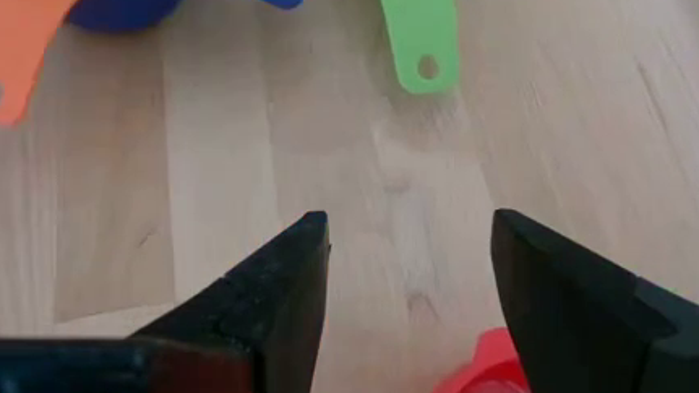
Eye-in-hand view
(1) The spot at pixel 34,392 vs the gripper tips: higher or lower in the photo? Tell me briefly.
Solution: The spot at pixel 34,392 is lower in the photo.
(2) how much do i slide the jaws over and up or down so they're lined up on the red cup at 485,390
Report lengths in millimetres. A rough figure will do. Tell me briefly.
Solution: Roughly 33 mm to the right and 86 mm down.
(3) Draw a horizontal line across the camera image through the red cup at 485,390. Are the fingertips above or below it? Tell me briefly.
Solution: In the camera image, the fingertips are above the red cup at 485,390.
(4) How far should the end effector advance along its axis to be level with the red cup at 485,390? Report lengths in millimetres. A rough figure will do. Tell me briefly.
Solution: 41 mm.
